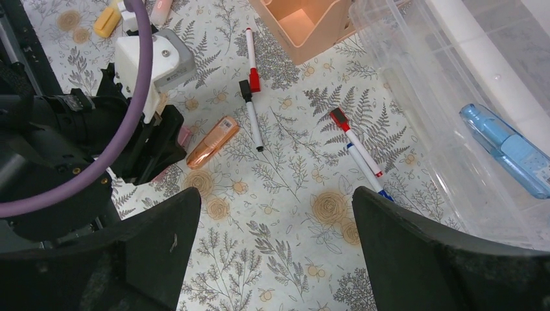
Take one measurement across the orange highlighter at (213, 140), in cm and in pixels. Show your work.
Real size: about 8.5 cm
Opposite edges: (188, 166), (234, 120)
Size in pixels = sqrt((234 - 188)^2 + (166 - 120)^2) = 65 px
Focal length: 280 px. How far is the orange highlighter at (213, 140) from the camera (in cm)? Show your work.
Depth = focal length * real size / size in pixels = 280 * 8.5 / 65 = 36.6 cm
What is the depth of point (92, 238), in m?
0.08
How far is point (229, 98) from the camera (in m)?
0.40
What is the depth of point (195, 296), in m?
0.33
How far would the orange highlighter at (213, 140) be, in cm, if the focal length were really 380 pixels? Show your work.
Depth = focal length * real size / size in pixels = 380 * 8.5 / 65 = 49.7 cm
